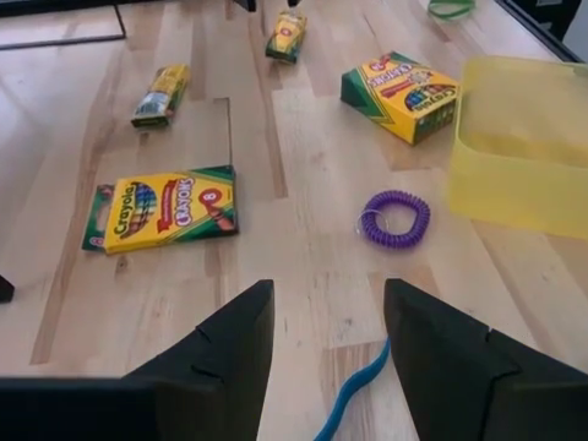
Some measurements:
> How far apart sideways are the gripper tips and the crayon box located at (x=395, y=90), and in what direction? No need to be exact.
Right: 0.08 m
> Say whether the smooth translucent yellow plastic bin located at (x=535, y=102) is left of the gripper.
No
> What is the remaining forward travel for the fingers to reach the crayon box located at (x=395, y=90)? No need to be exact.
Approximately 0.29 m
